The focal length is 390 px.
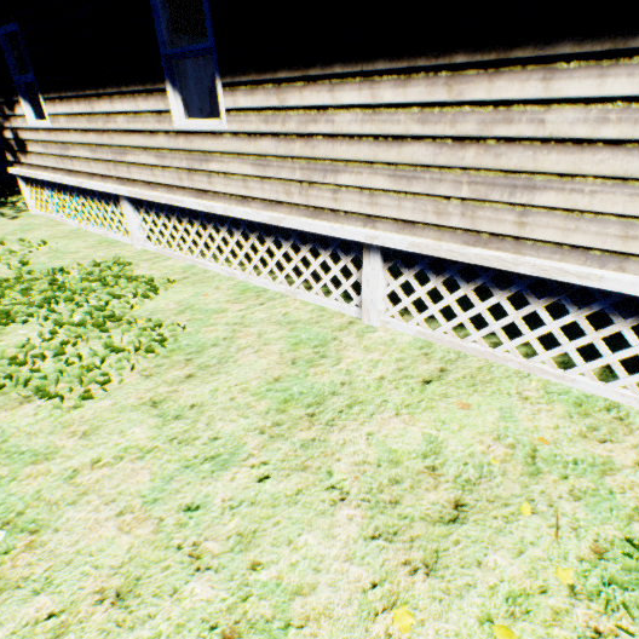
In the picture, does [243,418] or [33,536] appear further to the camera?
[243,418]

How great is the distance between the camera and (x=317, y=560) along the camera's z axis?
2123 millimetres

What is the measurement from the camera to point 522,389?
3.22 m

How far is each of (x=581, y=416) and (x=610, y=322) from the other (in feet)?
6.02

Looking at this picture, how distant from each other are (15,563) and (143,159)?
529 centimetres

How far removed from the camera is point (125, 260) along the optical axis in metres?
6.46

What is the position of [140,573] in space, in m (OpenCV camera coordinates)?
(-0.93, 1.33, 2.15)

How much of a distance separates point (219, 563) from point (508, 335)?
130 inches

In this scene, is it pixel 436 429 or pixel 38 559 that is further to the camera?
pixel 436 429

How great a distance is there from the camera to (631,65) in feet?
7.04

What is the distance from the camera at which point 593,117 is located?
2.35 metres

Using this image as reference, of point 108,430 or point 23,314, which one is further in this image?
point 23,314

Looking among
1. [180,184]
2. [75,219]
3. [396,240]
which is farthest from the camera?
[75,219]

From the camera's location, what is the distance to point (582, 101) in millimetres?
2355

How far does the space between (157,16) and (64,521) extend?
5.13 meters

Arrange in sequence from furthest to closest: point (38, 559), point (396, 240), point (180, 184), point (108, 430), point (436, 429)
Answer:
point (180, 184), point (396, 240), point (108, 430), point (436, 429), point (38, 559)

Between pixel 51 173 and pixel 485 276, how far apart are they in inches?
353

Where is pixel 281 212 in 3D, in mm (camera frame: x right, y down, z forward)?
(-427, -1251, 4494)

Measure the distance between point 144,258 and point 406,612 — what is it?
6.34m

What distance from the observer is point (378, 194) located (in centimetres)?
359

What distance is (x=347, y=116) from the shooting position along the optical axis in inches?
136

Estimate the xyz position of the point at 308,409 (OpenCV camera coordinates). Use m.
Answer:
(-0.08, 0.72, 3.17)

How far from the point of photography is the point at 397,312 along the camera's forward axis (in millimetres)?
4140
